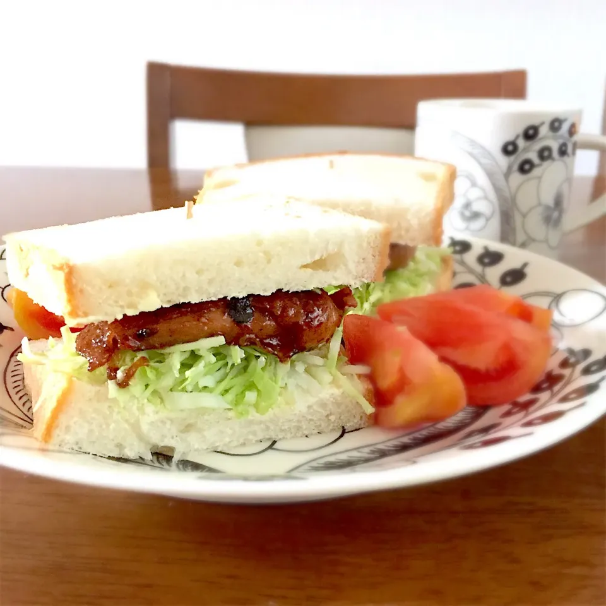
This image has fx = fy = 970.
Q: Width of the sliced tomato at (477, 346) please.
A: Just about 30 millimeters.
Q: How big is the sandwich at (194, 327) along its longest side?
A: I make the sandwich at (194, 327) about 114 millimeters.
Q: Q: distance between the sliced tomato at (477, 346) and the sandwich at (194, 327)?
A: Close to 94 millimeters.
